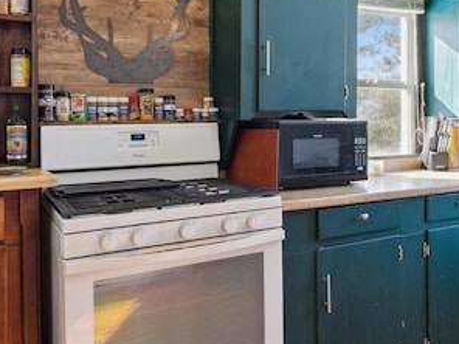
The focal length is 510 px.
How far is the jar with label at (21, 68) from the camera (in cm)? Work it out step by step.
Edge pixels: (20, 48), (20, 88)
True size ≈ 17.0 cm
Size in the image = 88 − 48 = 40 px
Depth = focal length × true size ÷ size in the image = 510 × 17.0 ÷ 40 = 216.8 cm
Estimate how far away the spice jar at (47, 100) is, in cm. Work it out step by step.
Edge pixels: (45, 83), (47, 122)
True size ≈ 16.8 cm
Size in the image = √((47 − 45)² + (122 − 83)²) = 39 px
Depth = focal length × true size ÷ size in the image = 510 × 16.8 ÷ 39 = 219.7 cm
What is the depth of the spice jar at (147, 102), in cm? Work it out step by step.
Edge pixels: (146, 88), (148, 120)
True size ≈ 15.9 cm
Size in the image = √((148 − 146)² + (120 − 88)²) = 32 px
Depth = focal length × true size ÷ size in the image = 510 × 15.9 ÷ 32 = 253.4 cm
